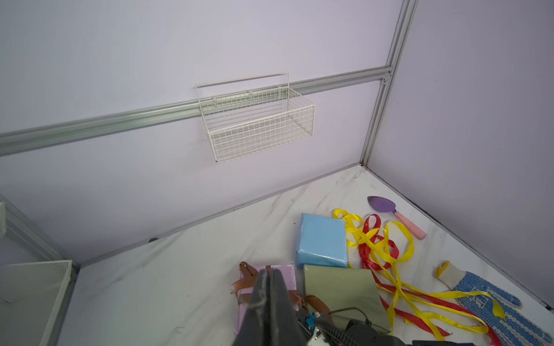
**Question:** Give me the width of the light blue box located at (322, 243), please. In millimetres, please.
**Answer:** 131

